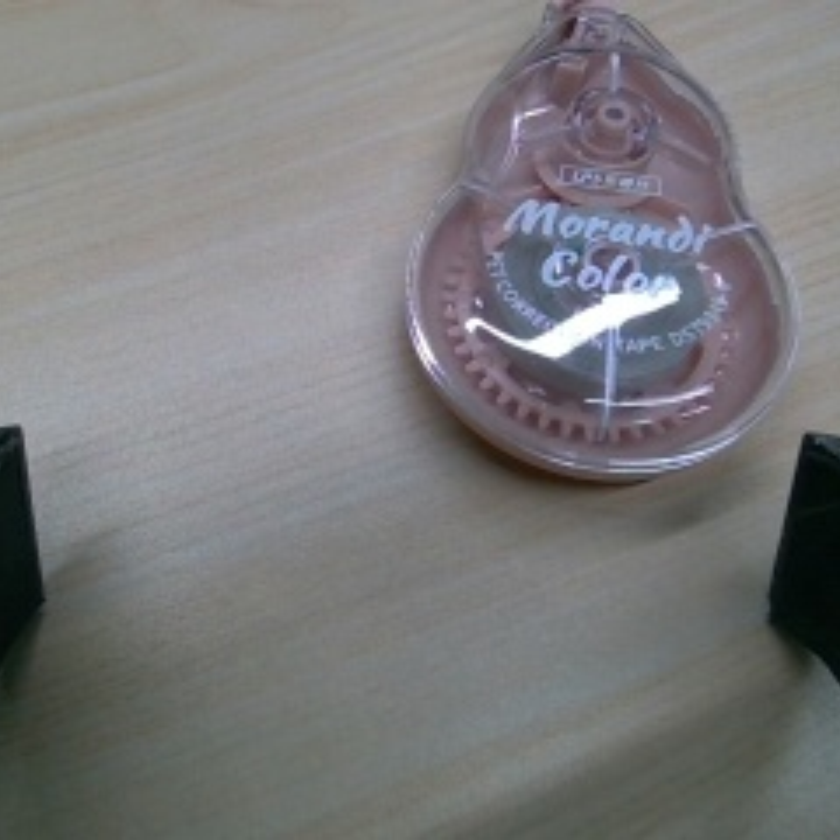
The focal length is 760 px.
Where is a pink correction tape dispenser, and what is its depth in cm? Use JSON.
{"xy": [600, 299], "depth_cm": 10.0}
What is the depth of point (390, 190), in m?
0.13
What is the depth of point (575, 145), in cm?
11.2
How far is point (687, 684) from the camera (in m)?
0.09
